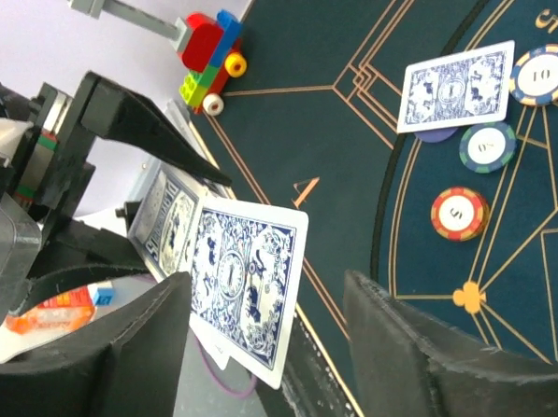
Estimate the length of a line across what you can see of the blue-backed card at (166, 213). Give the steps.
Real size ≈ 6.3 cm
Edge pixels: (152, 274), (178, 169)
Apparent size = √((178 − 152)² + (274 − 169)²) = 108 px
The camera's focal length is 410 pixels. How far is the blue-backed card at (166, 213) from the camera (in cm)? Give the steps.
Distance = focal length × real size / apparent size = 410 × 6.3 / 108 = 23.9 cm
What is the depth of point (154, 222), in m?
0.246
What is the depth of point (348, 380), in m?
0.398
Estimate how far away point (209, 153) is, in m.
0.596
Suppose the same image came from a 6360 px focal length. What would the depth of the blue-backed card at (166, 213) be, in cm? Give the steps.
Distance = focal length × real size / apparent size = 6360 × 6.3 / 108 = 371.0 cm
